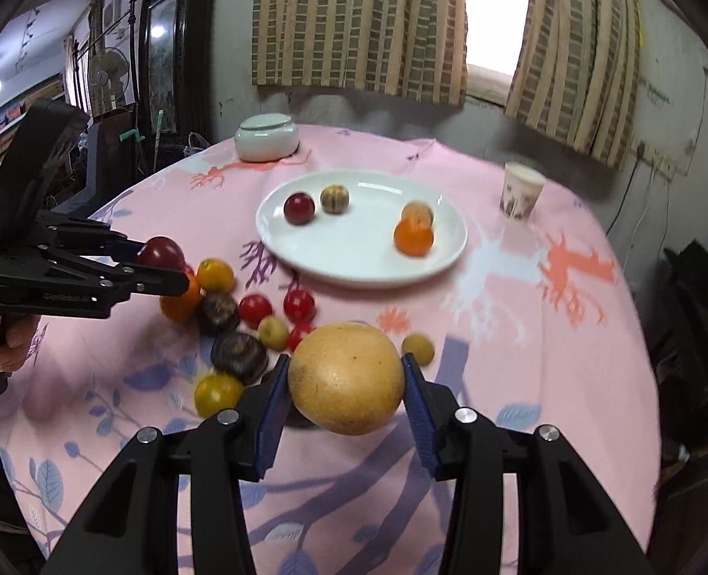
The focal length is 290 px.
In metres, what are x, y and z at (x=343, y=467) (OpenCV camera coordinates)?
(-0.007, 0.120, 0.166)

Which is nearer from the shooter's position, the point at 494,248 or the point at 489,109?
the point at 494,248

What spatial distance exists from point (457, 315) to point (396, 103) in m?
0.994

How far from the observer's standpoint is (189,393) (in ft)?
0.628

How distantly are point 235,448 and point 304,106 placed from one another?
1.336m

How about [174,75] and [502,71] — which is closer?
[502,71]

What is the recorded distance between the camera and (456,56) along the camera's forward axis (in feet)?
2.267

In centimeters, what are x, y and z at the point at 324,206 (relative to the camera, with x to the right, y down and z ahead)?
(-3.8, -10.4, 36.4)

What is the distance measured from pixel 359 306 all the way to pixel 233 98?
1.493 metres

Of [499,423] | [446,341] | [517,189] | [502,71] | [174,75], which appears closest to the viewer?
[499,423]

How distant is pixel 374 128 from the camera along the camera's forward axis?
3.411ft

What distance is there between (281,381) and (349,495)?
11.7 cm

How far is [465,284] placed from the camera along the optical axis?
0.295m

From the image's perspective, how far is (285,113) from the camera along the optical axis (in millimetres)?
1140

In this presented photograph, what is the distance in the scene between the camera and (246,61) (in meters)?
1.013

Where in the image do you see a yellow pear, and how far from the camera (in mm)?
[346, 379], 93 mm

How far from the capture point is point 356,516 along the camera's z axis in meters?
0.141

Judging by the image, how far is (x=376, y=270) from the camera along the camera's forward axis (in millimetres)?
297
